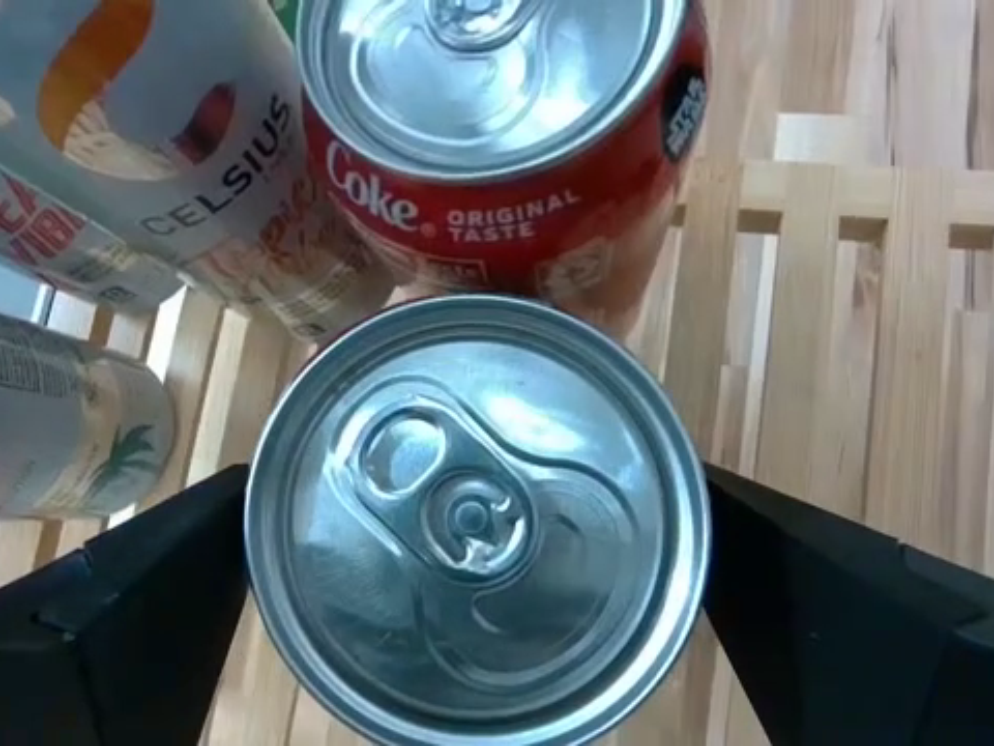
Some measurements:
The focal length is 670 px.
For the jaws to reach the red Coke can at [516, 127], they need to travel 0.3 cm right, 5.6 cm up and 0.6 cm back.
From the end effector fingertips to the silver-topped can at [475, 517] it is 2.8 cm.
